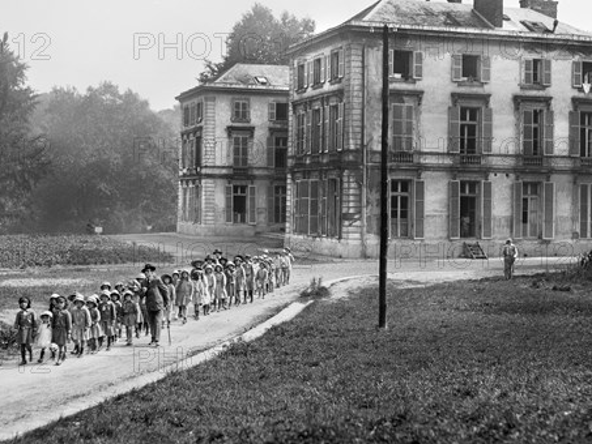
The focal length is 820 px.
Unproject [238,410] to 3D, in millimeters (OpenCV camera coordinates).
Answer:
(-771, 2526, 10984)

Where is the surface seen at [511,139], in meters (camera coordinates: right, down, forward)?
(10.40, -4.01, 39.89)

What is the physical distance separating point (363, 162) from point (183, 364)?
24.0 m

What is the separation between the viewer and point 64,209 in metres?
69.6

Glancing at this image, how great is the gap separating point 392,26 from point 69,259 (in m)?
18.0

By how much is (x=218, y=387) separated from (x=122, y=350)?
5.22 metres

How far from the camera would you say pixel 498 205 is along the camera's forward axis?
39.8 m

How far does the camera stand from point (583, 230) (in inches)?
1627

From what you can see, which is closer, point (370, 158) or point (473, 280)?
point (473, 280)

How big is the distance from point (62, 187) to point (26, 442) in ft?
202

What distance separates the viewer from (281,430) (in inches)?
385

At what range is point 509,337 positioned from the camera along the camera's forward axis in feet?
53.5

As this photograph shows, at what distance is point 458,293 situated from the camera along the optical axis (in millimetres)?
24262

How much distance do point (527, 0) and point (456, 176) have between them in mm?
14319

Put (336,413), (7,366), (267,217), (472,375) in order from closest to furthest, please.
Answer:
(336,413), (472,375), (7,366), (267,217)

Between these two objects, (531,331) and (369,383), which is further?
(531,331)

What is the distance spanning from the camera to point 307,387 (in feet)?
39.8

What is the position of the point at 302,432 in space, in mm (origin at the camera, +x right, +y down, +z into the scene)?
(73, 2439, 9532)

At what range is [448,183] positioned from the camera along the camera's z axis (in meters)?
38.9

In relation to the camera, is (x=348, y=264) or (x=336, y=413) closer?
(x=336, y=413)

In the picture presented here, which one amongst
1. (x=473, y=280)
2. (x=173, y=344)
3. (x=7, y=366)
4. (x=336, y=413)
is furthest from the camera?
(x=473, y=280)

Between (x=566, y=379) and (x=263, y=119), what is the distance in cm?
4420

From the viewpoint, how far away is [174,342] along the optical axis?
17.9 meters
